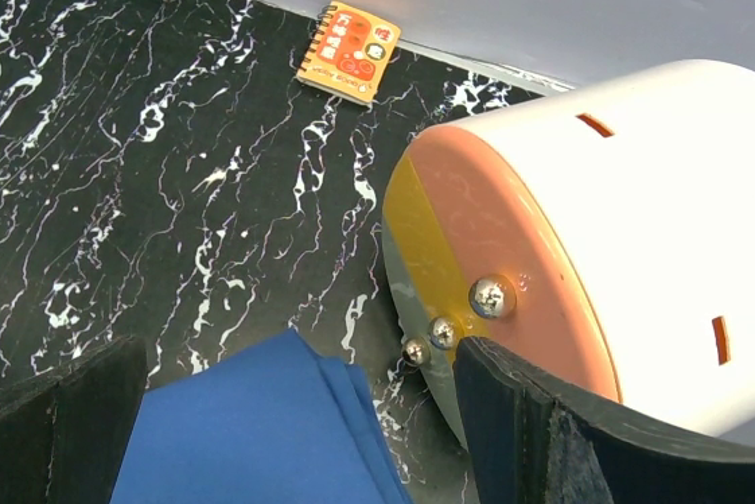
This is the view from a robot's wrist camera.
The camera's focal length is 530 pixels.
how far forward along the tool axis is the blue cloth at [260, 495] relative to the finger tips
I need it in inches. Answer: It's 1.3 in.
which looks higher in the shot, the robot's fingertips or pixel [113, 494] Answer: In the shot, the robot's fingertips appear higher than pixel [113, 494].
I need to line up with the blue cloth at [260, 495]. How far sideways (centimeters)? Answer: That's 3.6 cm left.
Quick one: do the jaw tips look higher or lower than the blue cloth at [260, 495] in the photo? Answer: The jaw tips are higher in the photo.
